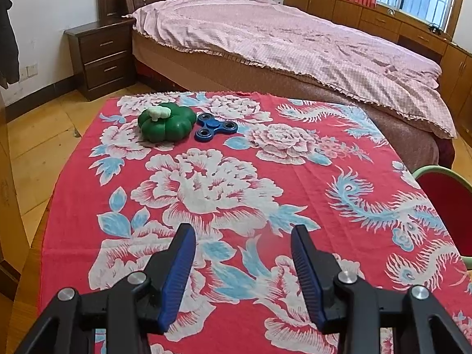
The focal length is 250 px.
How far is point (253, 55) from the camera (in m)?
1.03
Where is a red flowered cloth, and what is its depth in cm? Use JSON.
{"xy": [232, 189], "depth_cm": 31.5}
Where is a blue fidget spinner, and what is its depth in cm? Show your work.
Location: (215, 130)
Opposite edges: (198, 126), (236, 132)
Apparent span = √((236 - 198)² + (132 - 126)²) = 38 px
Physical span ≈ 6.5 cm
Depth = focal length · physical span / apparent span = 250 · 6.5 / 38 = 42.8 cm
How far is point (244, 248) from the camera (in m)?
0.25
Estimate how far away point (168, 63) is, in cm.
134.7
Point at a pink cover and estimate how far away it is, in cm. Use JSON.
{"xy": [290, 46], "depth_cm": 103.1}
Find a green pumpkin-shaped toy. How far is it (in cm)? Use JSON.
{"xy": [166, 123], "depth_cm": 36.3}
